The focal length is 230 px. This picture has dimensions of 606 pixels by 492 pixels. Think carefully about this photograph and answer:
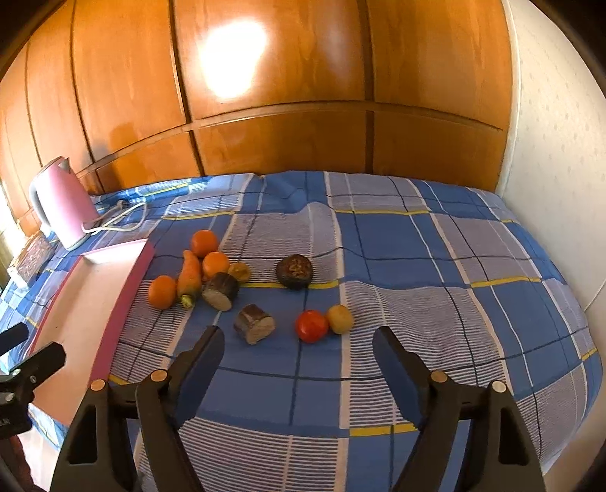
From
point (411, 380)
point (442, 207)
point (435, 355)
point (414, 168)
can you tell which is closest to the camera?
point (411, 380)

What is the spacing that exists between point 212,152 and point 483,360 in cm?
60.3

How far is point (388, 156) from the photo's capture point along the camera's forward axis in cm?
44.9

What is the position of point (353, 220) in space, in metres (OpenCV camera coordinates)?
(0.085, -0.068, 0.348)

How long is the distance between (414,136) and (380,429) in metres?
0.521

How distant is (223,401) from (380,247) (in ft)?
0.851

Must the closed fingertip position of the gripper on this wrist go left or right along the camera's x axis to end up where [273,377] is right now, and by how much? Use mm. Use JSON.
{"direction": "left", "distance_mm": 22}

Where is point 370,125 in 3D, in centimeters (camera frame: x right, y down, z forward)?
(15.2, -28.9, 40.7)

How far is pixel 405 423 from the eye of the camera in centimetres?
13.6

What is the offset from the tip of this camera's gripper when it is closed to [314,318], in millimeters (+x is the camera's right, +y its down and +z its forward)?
(13, 12, 74)

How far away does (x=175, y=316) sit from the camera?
0.788 feet

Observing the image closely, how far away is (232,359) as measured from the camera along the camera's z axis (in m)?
0.198

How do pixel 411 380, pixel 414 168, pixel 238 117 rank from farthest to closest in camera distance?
pixel 414 168 > pixel 238 117 > pixel 411 380

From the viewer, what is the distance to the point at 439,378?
6.5cm

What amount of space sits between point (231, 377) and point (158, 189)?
0.536m

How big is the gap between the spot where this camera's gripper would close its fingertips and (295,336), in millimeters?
91

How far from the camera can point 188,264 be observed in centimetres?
27.7

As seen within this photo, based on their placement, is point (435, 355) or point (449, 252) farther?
point (449, 252)

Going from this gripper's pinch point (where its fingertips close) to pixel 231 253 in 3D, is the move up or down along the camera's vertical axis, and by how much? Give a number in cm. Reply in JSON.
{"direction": "up", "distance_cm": 5.1}

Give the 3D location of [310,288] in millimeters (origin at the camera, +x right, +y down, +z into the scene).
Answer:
(14, 28, 258)

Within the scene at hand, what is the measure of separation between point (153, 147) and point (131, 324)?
0.453 metres

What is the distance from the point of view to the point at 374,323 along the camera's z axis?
8.09 inches

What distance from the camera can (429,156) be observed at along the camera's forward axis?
1.413 ft

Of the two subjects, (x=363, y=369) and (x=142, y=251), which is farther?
(x=142, y=251)

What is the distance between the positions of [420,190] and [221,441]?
0.488 meters

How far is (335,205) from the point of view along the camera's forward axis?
1.248 ft

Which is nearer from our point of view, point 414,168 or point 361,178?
point 361,178
